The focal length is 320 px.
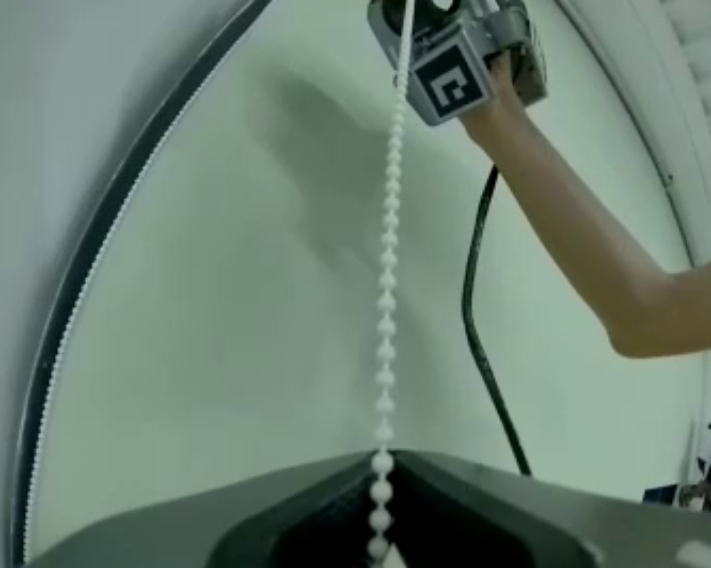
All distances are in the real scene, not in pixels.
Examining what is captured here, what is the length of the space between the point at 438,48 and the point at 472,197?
0.233 m

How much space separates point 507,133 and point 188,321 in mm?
304

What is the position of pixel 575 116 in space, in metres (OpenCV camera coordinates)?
(0.542, -0.434, 0.656)

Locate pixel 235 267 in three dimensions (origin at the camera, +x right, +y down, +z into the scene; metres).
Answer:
(-0.098, -0.013, 0.261)

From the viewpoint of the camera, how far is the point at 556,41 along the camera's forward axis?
2.249ft

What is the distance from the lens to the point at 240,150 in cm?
27.1

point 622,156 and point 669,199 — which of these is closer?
point 622,156

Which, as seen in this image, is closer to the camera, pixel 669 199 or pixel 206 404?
pixel 206 404

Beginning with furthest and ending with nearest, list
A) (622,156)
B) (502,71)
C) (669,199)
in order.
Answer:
(669,199) > (622,156) > (502,71)

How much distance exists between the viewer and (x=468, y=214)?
401mm

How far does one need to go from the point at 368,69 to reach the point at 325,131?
4.54 inches

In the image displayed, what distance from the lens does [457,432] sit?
1.169 feet

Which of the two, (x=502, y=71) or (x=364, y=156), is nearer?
(x=502, y=71)

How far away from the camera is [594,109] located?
29.35 inches

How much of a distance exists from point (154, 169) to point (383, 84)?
10.68 inches

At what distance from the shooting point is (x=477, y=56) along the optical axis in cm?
19.6

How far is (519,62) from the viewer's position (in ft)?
0.805

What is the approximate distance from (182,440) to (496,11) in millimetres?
430

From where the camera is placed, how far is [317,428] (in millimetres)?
280

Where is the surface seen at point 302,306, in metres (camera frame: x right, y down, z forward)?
(-0.047, 0.020, 0.286)

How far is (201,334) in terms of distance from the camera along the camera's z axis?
0.243 m

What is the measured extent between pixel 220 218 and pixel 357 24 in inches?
12.05

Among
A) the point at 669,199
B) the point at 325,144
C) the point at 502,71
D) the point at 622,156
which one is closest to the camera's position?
the point at 502,71
